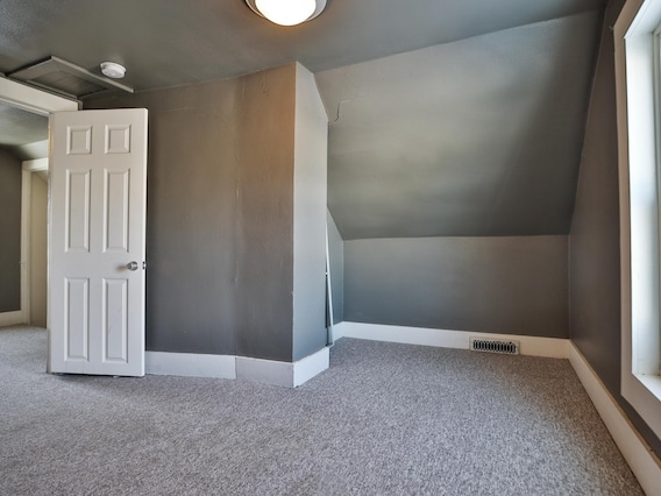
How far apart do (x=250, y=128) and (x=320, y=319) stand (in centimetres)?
157

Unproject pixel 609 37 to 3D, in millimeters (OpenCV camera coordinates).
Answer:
(1490, -1123, 2040)

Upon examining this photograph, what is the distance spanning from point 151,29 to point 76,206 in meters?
1.50

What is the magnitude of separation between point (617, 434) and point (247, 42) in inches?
117

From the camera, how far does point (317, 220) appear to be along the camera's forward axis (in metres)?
3.02

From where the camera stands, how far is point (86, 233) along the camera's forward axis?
2.97m

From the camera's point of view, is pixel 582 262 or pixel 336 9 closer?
pixel 336 9

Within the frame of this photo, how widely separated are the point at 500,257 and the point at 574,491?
239cm

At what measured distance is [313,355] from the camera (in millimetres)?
2937

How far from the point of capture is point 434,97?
9.01ft

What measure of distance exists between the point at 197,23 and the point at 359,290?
9.27 ft

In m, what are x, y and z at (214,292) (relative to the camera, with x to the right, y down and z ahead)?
(-0.89, 0.34, 2.97)

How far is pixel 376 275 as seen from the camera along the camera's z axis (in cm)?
410

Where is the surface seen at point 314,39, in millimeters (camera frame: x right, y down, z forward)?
(-97, -1301, 2400)

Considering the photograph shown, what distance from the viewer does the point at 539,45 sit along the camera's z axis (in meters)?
2.36

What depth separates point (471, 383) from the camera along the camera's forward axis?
273 cm

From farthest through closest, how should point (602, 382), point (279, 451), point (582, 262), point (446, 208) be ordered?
point (446, 208) → point (582, 262) → point (602, 382) → point (279, 451)

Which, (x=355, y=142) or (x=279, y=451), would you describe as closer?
(x=279, y=451)

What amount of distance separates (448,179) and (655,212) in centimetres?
176

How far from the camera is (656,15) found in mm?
1501

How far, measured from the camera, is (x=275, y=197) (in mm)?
2767

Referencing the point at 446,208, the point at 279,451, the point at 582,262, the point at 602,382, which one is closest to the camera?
the point at 279,451

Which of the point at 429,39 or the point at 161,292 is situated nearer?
the point at 429,39
